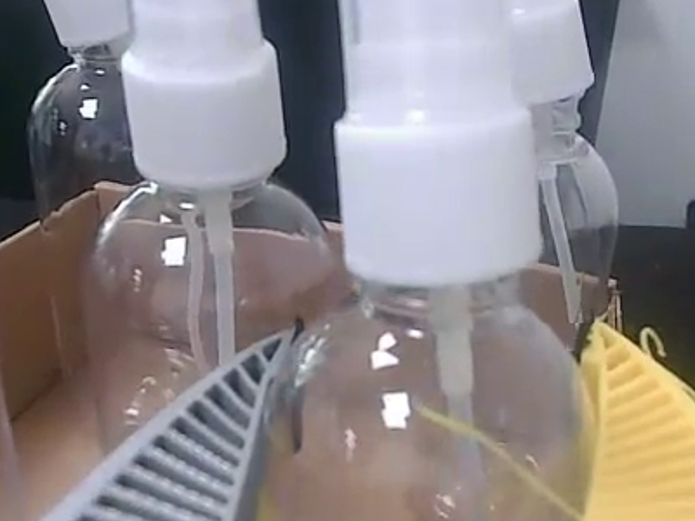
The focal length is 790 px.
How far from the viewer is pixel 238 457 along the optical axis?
3.73 inches

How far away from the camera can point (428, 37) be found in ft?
0.28

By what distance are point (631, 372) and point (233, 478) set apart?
5.1 cm

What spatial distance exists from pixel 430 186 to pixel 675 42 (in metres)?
1.49

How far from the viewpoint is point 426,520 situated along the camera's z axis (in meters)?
0.09

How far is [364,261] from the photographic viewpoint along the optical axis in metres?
0.10

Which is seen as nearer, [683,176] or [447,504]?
[447,504]

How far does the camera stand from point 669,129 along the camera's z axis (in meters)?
1.47

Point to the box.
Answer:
(32, 301)

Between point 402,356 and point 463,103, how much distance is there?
31 millimetres

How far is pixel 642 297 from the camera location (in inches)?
11.24

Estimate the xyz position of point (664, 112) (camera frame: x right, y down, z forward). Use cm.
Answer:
(60.8, -28.4, 146.2)

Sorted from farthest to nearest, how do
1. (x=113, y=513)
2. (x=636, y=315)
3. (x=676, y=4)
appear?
(x=676, y=4)
(x=636, y=315)
(x=113, y=513)

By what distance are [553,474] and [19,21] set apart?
0.38 meters

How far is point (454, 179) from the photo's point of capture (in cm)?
8.8

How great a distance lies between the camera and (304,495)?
98 mm

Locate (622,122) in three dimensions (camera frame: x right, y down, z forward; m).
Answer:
(0.541, -0.271, 1.506)

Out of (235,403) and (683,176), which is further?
(683,176)
